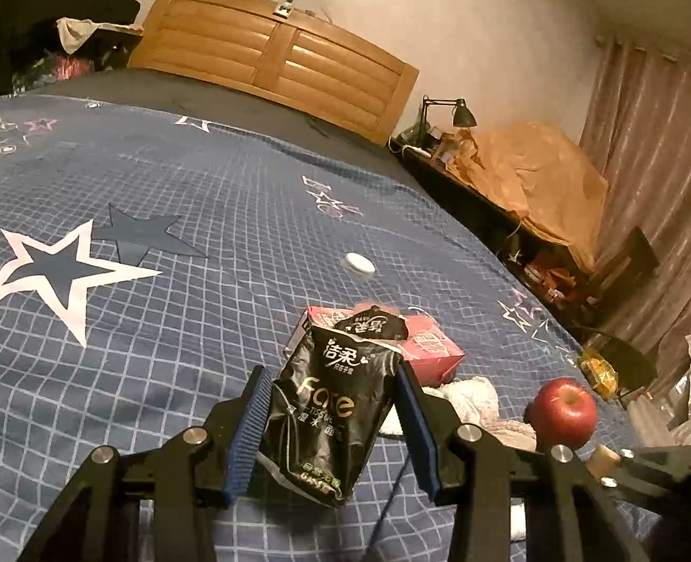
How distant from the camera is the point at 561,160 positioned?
1429 millimetres

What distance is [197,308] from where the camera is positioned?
0.656 feet

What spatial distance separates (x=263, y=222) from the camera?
36.2cm

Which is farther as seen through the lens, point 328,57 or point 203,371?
point 328,57

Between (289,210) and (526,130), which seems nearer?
(289,210)

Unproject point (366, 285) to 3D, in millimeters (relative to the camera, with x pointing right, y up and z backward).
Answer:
(22, -4, -349)

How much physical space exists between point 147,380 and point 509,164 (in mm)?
1893

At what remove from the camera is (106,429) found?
0.10m

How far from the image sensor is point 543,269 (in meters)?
1.44

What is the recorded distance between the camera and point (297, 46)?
1.32 metres

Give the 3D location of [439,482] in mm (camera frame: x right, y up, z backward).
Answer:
(22, -46, -62)

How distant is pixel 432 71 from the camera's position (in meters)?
1.56

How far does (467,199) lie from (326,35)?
3.622 feet

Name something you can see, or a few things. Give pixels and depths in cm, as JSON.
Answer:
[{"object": "bed", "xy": [67, 369], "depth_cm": 11.3}, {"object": "black tissue pack", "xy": [330, 411], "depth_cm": 10.9}]

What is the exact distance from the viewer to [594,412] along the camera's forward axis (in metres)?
0.23

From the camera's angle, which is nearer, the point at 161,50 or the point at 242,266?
the point at 242,266

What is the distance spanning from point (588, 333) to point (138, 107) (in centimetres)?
160.9

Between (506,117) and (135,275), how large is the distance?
7.485ft
